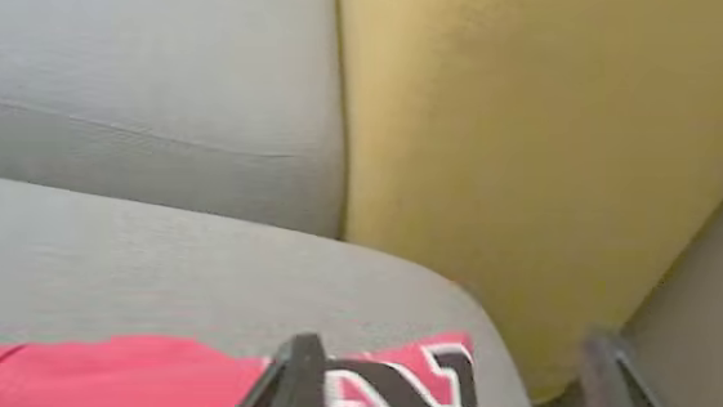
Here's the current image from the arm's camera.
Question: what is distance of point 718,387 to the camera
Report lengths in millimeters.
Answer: 499 mm or so.

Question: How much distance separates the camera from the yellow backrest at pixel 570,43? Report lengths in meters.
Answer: I'd estimate 0.437 m.

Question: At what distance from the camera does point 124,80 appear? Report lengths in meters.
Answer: 0.570 m from the camera.

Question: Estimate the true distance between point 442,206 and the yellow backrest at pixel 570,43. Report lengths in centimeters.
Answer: I'd say 15.4 cm.

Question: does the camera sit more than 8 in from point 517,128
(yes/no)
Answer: yes

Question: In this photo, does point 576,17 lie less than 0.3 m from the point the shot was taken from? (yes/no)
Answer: no

